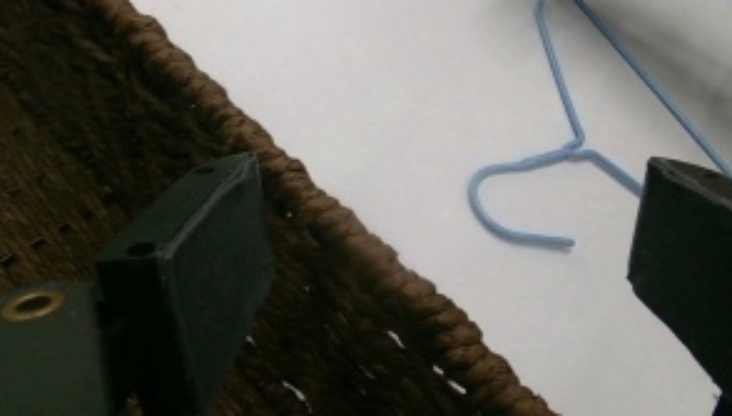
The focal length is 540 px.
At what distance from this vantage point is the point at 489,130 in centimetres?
31.6

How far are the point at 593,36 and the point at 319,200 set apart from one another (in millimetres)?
364

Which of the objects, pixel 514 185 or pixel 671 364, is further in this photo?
pixel 514 185

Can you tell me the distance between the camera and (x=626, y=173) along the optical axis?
323mm

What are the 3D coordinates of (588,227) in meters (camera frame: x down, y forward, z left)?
(0.011, 0.289, -0.124)

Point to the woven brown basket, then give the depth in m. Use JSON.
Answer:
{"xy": [392, 327], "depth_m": 0.114}

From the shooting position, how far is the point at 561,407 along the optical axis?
22.5cm

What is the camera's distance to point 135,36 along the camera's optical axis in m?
0.131

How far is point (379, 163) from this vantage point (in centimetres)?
28.3

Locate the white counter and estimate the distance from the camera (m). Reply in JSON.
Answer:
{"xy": [329, 80], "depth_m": 0.309}

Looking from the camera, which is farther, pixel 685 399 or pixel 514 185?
pixel 514 185

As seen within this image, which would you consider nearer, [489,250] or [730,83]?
[489,250]

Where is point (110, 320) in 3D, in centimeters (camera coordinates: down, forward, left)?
(1.5, 7.6, 3.4)

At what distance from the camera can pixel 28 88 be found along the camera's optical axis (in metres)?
0.241

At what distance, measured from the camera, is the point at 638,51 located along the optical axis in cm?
40.5

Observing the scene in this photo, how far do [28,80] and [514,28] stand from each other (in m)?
0.291

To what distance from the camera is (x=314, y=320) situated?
143mm

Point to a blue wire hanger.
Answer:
(571,150)

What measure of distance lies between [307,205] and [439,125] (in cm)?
20.7

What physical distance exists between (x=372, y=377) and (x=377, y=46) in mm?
245
